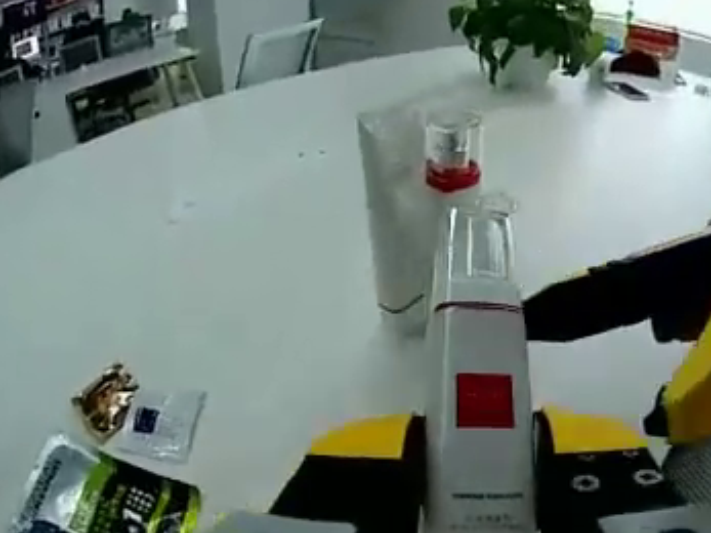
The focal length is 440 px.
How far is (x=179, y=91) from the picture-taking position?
3045 mm

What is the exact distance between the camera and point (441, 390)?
10.7cm

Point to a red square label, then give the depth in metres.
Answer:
(480, 402), 0.102 metres

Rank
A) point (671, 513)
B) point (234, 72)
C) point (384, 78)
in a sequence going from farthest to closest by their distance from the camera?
point (234, 72) > point (384, 78) > point (671, 513)

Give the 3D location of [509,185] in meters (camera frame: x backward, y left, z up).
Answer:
(-0.549, -0.205, 0.108)

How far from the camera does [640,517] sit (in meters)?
0.053

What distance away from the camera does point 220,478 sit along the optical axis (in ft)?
0.862

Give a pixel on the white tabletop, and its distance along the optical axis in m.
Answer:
(238, 218), 0.538 m

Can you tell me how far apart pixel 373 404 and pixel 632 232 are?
1.192ft

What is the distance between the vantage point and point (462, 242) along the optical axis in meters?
0.135

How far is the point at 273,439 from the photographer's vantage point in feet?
0.942

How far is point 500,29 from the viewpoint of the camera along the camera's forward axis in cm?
86.7

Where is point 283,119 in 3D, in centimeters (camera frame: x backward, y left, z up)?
(-85.0, 15.6, 29.3)

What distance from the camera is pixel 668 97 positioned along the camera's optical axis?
36.70 inches

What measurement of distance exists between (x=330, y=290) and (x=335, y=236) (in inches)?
3.58

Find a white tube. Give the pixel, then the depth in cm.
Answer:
[400, 214], 28.7 cm

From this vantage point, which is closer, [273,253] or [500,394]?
[500,394]

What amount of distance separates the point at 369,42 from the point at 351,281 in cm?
331.5

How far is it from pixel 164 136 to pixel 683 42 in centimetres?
238.6

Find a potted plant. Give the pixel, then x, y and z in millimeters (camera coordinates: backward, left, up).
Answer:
(529,17), at (-798, -371, 560)

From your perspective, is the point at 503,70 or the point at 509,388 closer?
the point at 509,388

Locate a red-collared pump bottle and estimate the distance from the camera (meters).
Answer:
[453, 156], 0.294 meters
